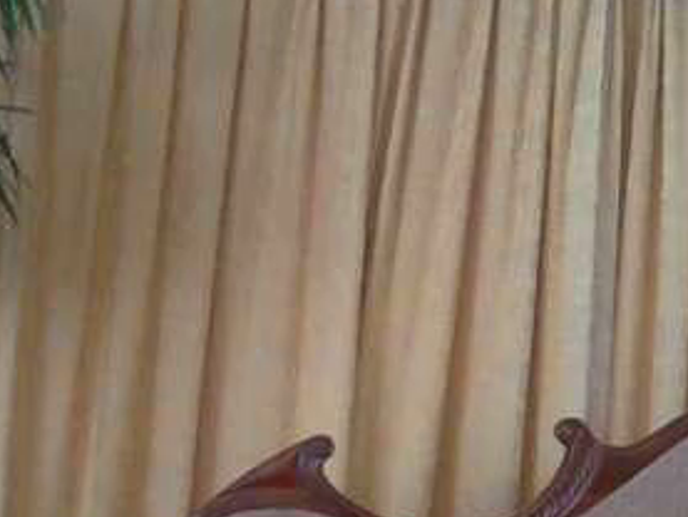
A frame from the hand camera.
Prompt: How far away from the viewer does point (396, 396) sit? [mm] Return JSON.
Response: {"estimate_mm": 2668}

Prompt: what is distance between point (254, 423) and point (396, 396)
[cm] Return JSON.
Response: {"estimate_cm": 39.4}

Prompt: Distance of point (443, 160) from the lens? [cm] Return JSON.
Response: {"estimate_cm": 275.2}

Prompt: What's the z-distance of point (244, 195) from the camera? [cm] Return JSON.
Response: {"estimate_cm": 271.1}

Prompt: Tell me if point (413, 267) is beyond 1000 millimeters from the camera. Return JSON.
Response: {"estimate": true}

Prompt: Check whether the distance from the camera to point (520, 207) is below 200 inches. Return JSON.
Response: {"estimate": true}

